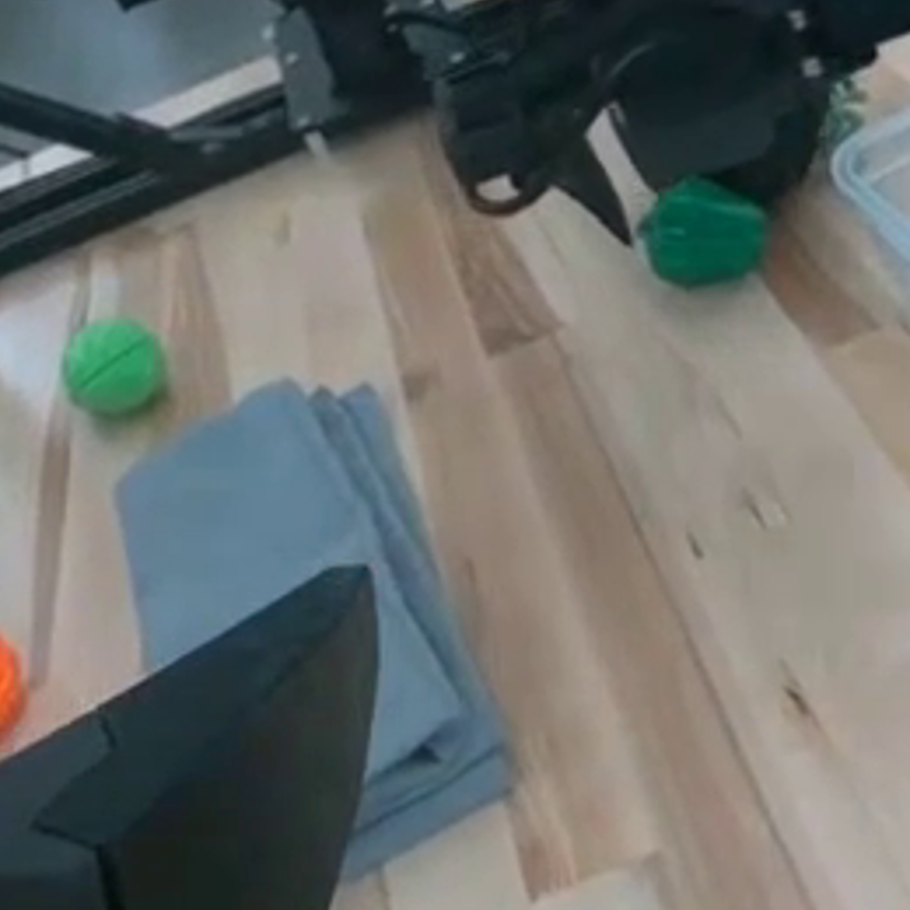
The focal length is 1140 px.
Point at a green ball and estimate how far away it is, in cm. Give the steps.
Pixel: (110, 365)
Opposite edges: (64, 367), (166, 367)
Apparent size = 166 - 64 = 102 px
Physical size ≈ 5.0 cm
Depth = focal length × physical size / apparent size = 1140 × 5.0 / 102 = 55.9 cm
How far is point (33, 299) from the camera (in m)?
0.720
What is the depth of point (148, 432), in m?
0.582
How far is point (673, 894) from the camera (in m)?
0.339
